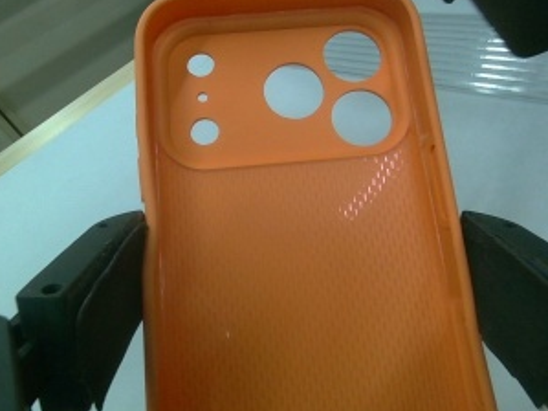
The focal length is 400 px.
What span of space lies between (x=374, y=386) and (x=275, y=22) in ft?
0.293

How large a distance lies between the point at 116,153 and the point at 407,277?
0.278 metres

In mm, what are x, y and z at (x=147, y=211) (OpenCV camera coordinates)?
(-28, 1, 87)

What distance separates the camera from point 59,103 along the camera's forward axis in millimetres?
1384

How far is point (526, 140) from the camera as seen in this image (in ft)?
0.703

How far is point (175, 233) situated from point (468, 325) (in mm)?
67

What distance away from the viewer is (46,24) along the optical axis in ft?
4.167

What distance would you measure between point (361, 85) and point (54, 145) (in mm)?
330

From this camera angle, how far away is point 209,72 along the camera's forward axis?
4.01 inches

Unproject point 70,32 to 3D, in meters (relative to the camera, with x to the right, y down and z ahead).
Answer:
(-0.693, -0.590, 1.333)

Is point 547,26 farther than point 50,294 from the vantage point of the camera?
Yes

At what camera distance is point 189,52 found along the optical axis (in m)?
0.100

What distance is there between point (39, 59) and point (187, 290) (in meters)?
1.505

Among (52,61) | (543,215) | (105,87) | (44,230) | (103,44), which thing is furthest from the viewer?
(103,44)

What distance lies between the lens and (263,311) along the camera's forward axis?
0.088 m

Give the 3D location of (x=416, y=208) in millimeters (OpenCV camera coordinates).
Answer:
(33, 1, 93)

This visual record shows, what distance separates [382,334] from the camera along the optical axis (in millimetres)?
88

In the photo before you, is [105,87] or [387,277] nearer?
[387,277]

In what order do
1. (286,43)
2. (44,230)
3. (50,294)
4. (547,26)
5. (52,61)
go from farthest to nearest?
(52,61) > (44,230) > (286,43) > (547,26) > (50,294)

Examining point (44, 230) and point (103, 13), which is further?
point (103, 13)

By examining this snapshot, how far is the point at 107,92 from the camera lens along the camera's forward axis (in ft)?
1.475

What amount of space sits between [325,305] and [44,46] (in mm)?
1526

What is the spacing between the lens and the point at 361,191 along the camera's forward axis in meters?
0.095
